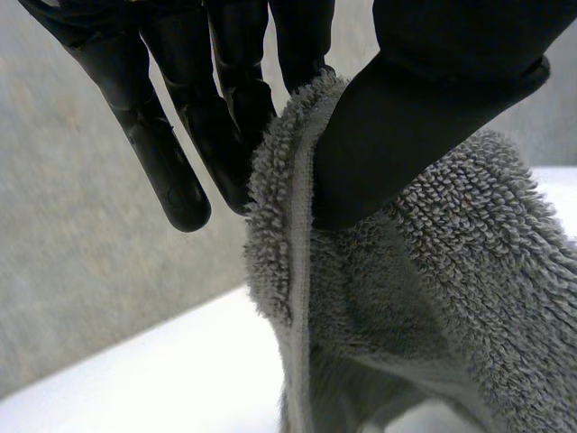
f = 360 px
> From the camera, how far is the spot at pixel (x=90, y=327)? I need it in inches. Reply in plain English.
24.7 inches from the camera.
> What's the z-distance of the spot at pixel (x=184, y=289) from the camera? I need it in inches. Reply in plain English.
The camera is 26.8 inches from the spot at pixel (x=184, y=289).
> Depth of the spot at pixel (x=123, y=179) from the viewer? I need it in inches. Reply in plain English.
Around 24.3 inches.
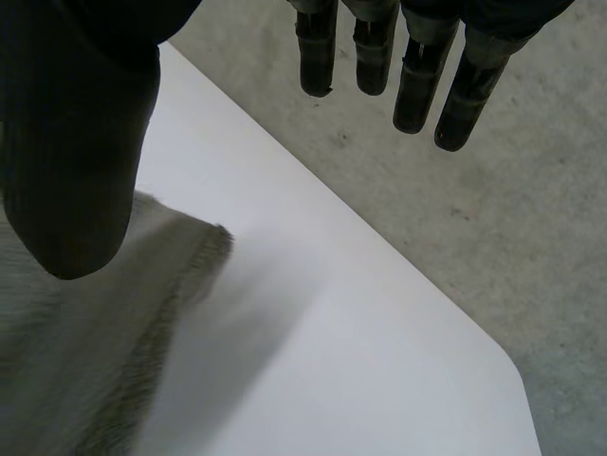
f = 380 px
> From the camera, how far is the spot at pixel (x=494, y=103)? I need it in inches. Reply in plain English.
19.4 inches from the camera.
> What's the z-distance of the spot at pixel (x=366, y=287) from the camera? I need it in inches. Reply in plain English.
The camera is 17.5 inches from the spot at pixel (x=366, y=287).
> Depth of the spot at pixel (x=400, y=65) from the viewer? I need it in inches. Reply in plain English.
Around 20.4 inches.
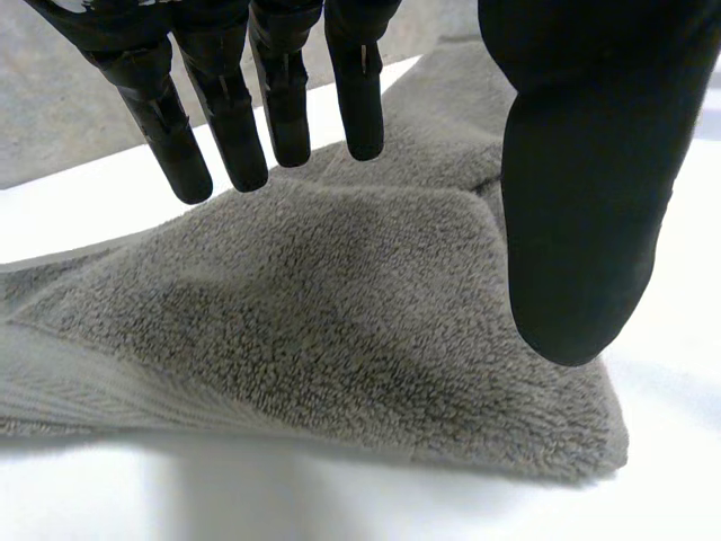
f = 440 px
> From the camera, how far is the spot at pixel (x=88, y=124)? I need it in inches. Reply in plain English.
24.8 inches from the camera.
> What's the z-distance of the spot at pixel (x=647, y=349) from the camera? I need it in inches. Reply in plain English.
The camera is 7.2 inches from the spot at pixel (x=647, y=349).
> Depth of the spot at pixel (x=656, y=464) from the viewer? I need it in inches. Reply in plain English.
Around 5.8 inches.
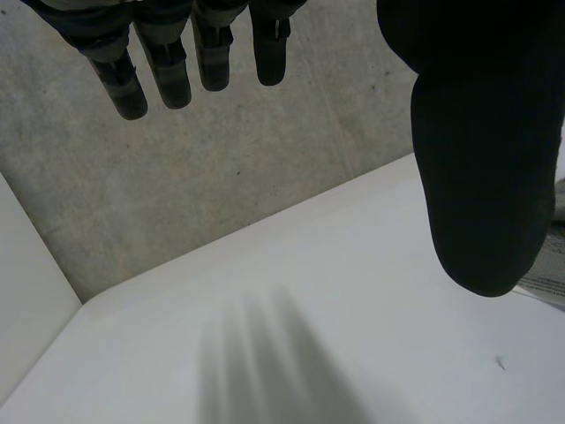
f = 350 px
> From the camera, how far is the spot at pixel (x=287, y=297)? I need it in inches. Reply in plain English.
13.6 inches from the camera.
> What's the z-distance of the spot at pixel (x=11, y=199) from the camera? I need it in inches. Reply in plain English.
The camera is 22.0 inches from the spot at pixel (x=11, y=199).
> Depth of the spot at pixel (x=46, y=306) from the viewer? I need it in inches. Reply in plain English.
Around 20.6 inches.
